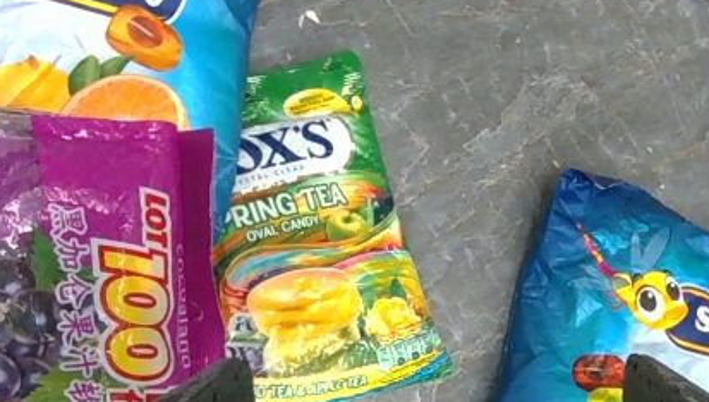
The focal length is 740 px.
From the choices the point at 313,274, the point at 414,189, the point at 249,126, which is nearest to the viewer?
the point at 313,274

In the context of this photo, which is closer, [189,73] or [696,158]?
[189,73]

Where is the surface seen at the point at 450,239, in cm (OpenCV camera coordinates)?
(5.2, 2.1, 39.7)

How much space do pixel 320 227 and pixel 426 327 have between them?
71 millimetres

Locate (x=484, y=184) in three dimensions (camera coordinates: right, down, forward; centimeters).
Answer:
(7.3, -0.9, 41.1)

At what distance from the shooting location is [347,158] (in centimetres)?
36.9

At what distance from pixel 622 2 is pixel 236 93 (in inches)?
10.60

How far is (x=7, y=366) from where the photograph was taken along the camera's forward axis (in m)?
0.22

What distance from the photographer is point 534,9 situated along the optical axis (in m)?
0.45

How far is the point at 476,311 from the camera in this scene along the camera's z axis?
39.3 cm

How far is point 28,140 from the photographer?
0.23m

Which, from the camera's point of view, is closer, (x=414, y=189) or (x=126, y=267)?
(x=126, y=267)

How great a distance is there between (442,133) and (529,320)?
112 mm

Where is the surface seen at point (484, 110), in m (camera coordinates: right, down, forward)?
(0.074, -0.050, 0.420)

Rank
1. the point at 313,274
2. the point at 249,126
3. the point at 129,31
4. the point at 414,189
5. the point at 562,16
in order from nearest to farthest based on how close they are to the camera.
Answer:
the point at 129,31 → the point at 313,274 → the point at 249,126 → the point at 414,189 → the point at 562,16

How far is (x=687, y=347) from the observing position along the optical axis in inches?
14.97

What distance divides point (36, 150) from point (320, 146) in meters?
0.15

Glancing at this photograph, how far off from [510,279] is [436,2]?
159 millimetres

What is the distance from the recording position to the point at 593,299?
38.0 centimetres

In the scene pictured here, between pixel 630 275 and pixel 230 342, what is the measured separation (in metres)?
0.21

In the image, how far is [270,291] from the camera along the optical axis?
33.0 cm

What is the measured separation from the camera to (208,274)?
26.9 cm

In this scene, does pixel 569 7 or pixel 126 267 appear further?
pixel 569 7
